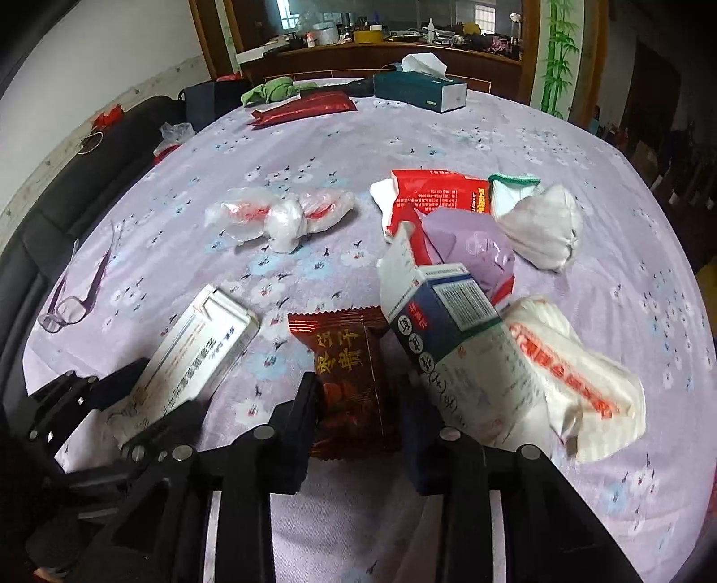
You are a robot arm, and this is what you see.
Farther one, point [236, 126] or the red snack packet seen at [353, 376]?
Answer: point [236, 126]
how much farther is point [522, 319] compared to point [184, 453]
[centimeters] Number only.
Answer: 5.9
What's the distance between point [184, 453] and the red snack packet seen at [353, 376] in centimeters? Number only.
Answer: 7.1
